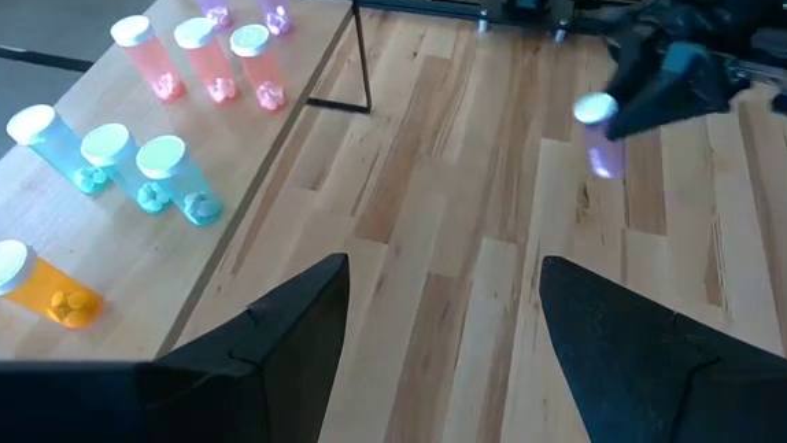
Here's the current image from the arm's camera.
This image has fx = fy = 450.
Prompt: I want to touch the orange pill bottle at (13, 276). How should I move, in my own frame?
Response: Left: 197 mm; down: 48 mm; forward: 83 mm.

